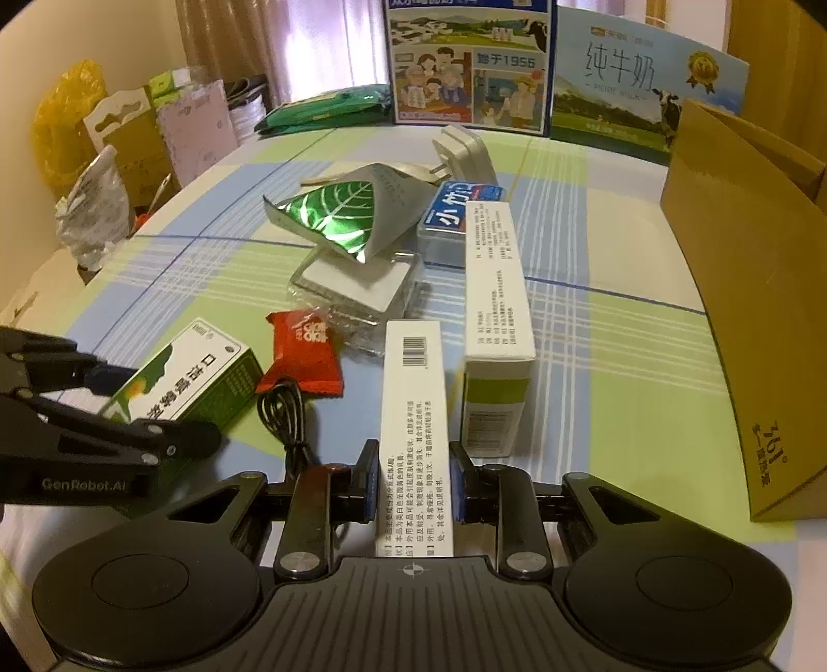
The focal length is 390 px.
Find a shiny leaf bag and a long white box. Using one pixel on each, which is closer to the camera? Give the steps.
Shiny leaf bag: pixel (336, 217), depth ~ 22.3 cm
Long white box: pixel (416, 429), depth ~ 13.4 cm
Comparison: 13.4 < 22.3
Closer to the camera: long white box
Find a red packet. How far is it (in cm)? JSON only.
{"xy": [303, 356], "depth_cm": 20.4}
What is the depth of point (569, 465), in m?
0.171
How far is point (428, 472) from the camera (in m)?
0.123
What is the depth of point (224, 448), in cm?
18.7
